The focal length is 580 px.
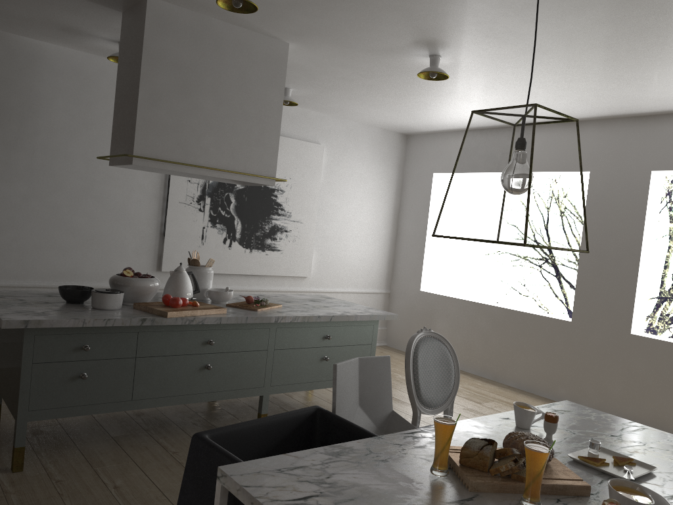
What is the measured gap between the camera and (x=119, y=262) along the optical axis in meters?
4.70

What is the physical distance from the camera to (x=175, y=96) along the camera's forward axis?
3221mm

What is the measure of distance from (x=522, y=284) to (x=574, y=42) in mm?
3053

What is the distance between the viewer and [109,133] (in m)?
4.55

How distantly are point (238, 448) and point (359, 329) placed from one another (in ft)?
6.67

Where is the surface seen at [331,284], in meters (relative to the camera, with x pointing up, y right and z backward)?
(-0.33, -0.05, -6.06)

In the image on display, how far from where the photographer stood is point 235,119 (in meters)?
3.46

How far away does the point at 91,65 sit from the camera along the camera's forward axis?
4.42 meters

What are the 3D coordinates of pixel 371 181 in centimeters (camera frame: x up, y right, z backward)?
(76, 37, -626)

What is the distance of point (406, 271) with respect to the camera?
6419 mm

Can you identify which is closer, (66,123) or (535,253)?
(66,123)

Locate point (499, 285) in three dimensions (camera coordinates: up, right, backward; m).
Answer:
(-0.34, 1.66, -5.95)

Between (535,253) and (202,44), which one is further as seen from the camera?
(535,253)

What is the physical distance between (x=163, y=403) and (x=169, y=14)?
82.0 inches

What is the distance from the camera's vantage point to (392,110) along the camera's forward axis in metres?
5.28

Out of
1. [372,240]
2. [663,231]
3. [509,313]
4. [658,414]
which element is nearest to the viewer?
[658,414]

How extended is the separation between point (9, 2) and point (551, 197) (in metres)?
4.59

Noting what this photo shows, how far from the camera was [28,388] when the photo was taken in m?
2.65

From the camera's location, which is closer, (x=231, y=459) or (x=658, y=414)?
(x=231, y=459)

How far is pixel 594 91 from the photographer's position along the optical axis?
13.0ft

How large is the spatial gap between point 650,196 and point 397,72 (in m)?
2.20

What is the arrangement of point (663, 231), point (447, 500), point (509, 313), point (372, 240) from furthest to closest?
1. point (372, 240)
2. point (509, 313)
3. point (663, 231)
4. point (447, 500)

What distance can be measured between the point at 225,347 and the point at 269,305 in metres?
0.48
